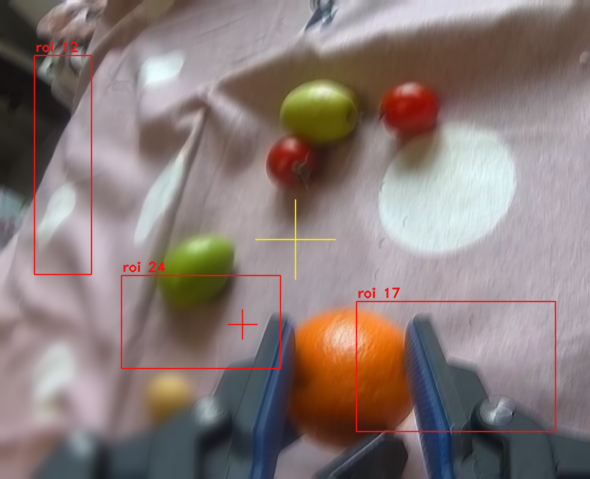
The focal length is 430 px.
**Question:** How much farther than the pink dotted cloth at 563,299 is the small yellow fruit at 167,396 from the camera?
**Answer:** Approximately 6.2 cm

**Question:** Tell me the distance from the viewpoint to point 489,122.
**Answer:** Approximately 19.3 cm

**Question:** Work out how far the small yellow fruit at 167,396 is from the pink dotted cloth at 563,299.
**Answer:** Approximately 18.5 cm

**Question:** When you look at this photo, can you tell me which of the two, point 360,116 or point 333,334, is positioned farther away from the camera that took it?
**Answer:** Point 360,116

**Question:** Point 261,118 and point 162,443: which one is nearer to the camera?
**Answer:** Point 162,443

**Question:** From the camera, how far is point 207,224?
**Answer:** Approximately 25.9 cm

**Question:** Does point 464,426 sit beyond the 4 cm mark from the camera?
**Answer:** Yes

